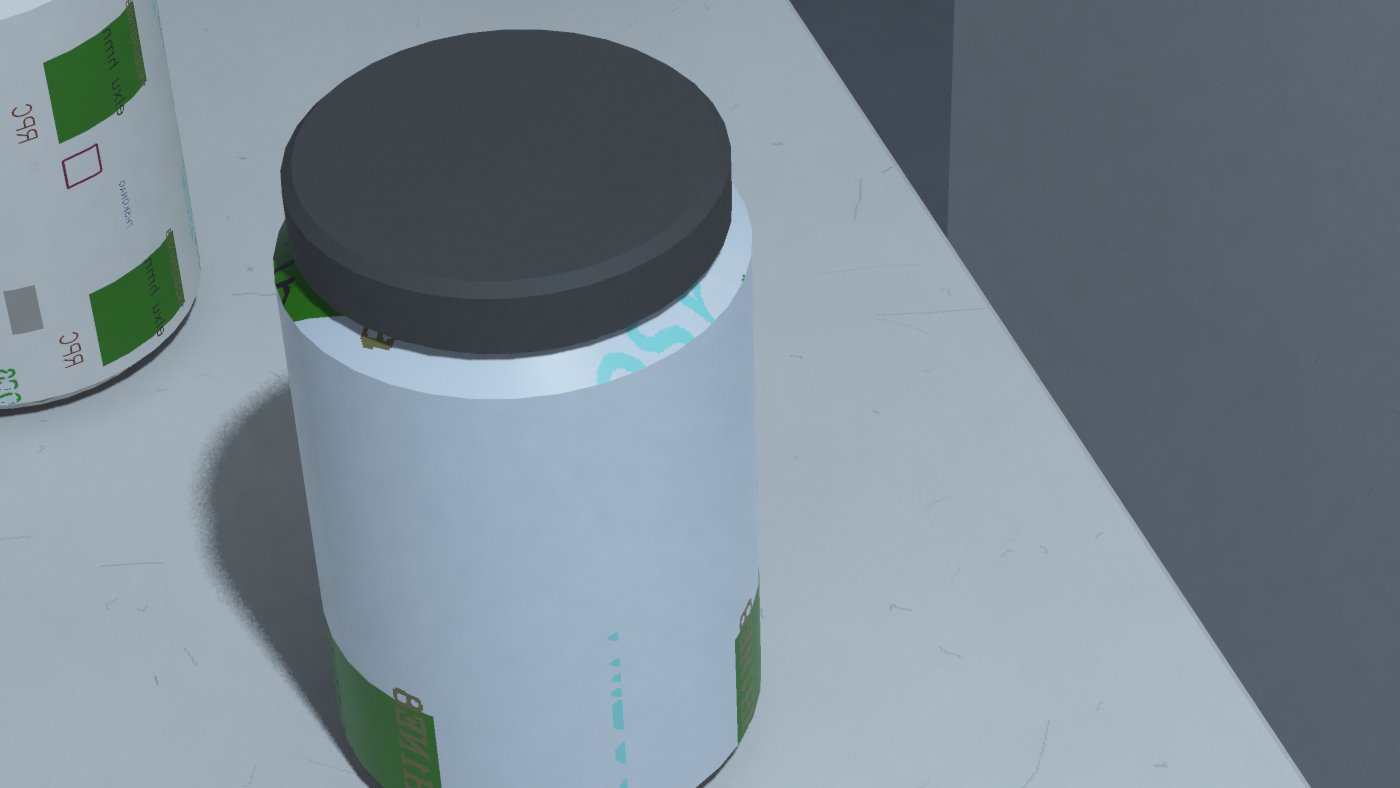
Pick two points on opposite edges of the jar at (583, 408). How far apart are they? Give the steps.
Physical size ≈ 7.9 cm
Edge pixels: (294, 414), (755, 405)
Apparent size = sqrt((755 - 294)^2 + (414 - 405)^2) = 461 px
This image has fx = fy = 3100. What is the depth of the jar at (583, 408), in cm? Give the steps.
Depth = focal length * physical size / apparent size = 3100 * 7.9 / 461 = 53.1 cm
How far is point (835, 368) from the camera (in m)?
0.676
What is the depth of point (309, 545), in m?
0.637
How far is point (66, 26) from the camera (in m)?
0.617
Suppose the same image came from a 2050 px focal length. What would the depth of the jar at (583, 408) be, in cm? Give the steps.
Depth = focal length * physical size / apparent size = 2050 * 7.9 / 461 = 35.1 cm
